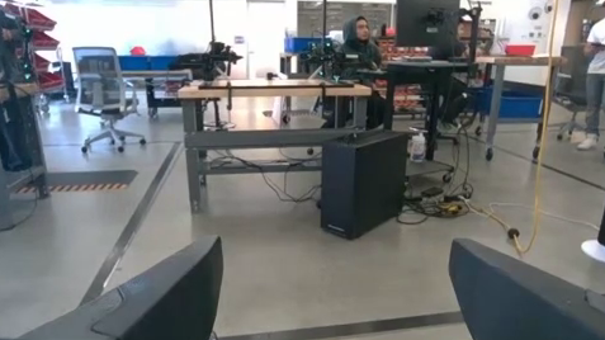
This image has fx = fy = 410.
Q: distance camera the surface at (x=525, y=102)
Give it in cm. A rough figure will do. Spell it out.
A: three hundred eighty-eight centimetres
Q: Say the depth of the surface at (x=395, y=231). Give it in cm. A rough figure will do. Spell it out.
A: two hundred ten centimetres
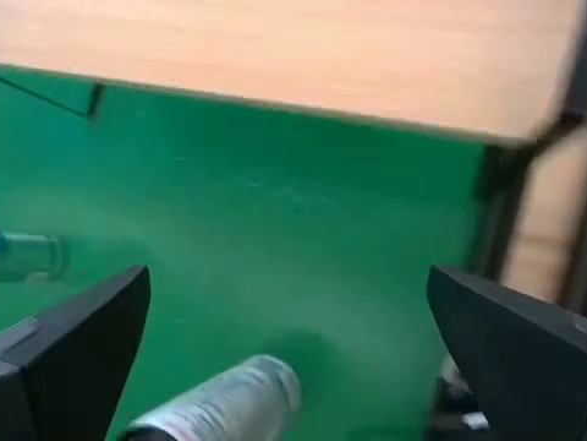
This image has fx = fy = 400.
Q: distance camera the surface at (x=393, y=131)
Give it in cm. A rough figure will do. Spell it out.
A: thirty-two centimetres
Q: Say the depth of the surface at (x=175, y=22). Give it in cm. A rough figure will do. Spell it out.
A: twenty-two centimetres
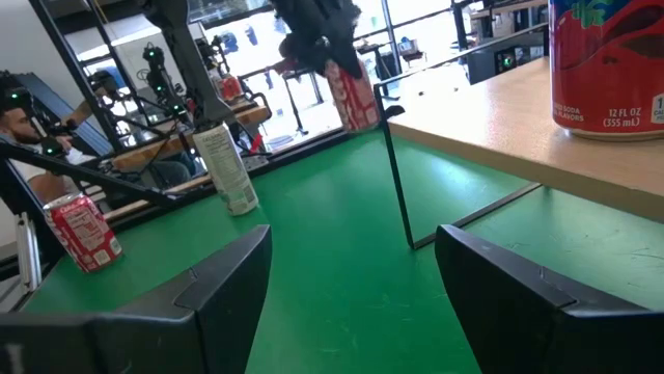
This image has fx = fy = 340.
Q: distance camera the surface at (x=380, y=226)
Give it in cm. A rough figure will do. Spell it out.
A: forty-two centimetres
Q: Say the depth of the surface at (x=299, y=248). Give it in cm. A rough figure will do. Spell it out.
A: forty-four centimetres
